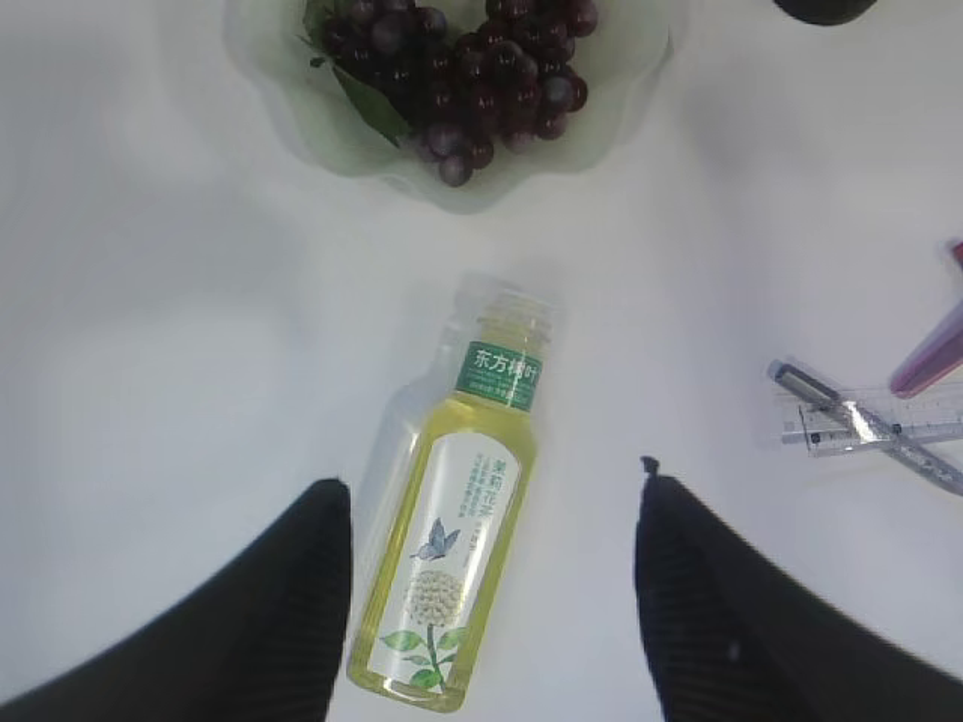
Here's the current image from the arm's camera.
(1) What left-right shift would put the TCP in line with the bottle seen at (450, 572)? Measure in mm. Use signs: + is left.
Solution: +18
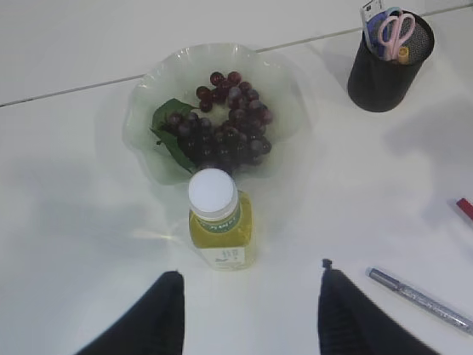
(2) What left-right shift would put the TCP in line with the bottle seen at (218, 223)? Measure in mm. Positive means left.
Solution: +25
